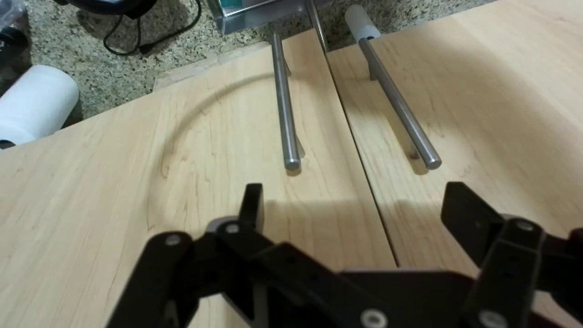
Q: how far away is the point at (x=95, y=143) from the camera in this shot
Give it in inches.
A: 17.2 inches.
Q: Could you tell me how far apart the point at (x=183, y=208) and the point at (x=160, y=121) really are (inches)?
A: 6.4 inches.
Q: Between the point at (x=299, y=241) and the point at (x=183, y=208), which is nearer the lens?
A: The point at (x=299, y=241).
Q: For the point at (x=160, y=121) and the point at (x=396, y=292), which is farther from the camera?
A: The point at (x=160, y=121).
Q: camera distance: the point at (x=349, y=42) less than the point at (x=273, y=131)? (yes/no)
A: No.
Q: What's the length of the vector from the point at (x=273, y=131) to the point at (x=299, y=241) (inches)?
A: 5.4 inches.
Q: what is distance between the point at (x=396, y=292) and the point at (x=95, y=143)
Give it in inches.
A: 17.9 inches.
